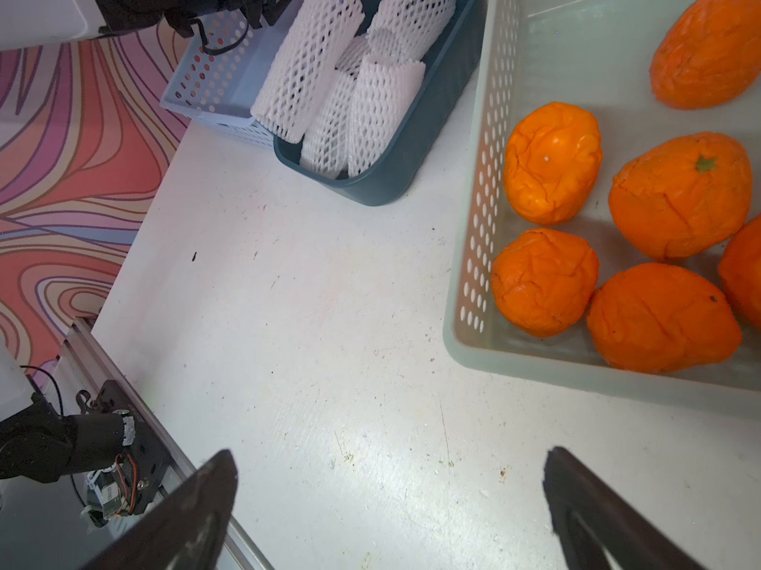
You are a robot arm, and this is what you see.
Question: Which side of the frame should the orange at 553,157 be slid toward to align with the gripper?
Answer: left

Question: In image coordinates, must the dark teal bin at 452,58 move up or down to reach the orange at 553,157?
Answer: down

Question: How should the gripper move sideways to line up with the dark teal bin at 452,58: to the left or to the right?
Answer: right

